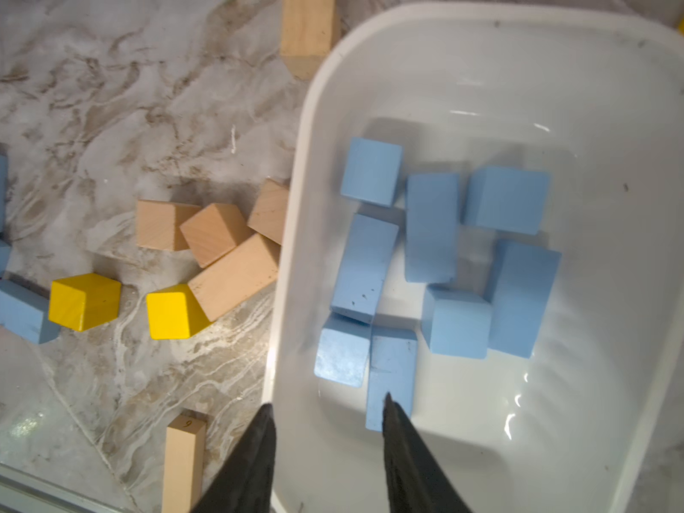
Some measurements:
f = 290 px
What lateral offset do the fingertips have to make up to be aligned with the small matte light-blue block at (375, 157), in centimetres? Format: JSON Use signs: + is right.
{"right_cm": 2.2}
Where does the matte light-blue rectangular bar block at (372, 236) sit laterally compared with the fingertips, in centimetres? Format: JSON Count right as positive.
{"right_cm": 2.3}
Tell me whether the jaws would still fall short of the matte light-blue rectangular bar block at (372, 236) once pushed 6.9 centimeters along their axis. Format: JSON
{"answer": true}
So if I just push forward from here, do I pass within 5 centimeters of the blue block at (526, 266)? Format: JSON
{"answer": false}
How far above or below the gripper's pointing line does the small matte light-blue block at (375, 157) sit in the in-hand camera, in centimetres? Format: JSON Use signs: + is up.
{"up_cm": 6.3}
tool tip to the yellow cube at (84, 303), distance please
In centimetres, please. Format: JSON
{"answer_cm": 20.6}
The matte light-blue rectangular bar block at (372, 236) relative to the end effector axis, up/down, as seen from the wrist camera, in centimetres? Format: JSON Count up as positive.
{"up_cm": 2.0}
